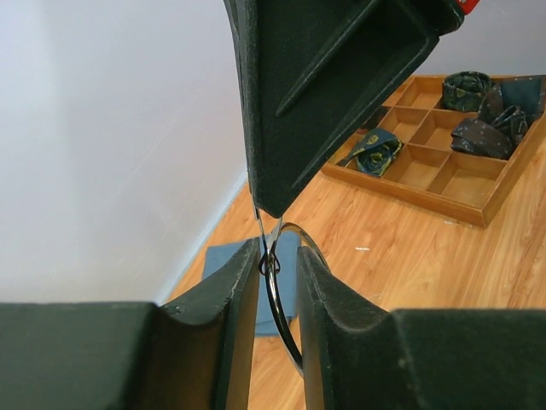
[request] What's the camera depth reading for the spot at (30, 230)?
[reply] About 62.5 cm
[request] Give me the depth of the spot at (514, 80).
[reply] About 48.9 cm
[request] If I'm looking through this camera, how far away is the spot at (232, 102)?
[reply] About 85.9 cm
